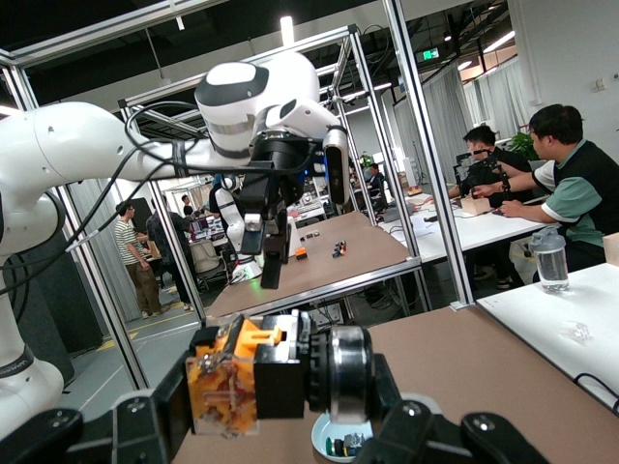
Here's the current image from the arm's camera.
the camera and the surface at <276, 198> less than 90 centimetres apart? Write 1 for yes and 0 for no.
1
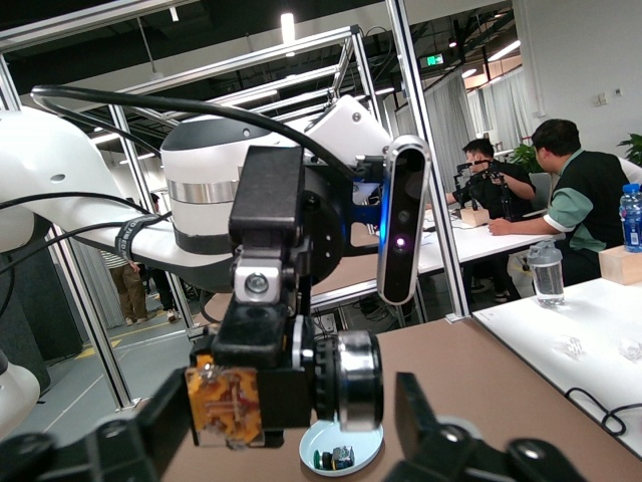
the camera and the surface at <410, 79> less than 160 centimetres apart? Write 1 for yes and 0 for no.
1
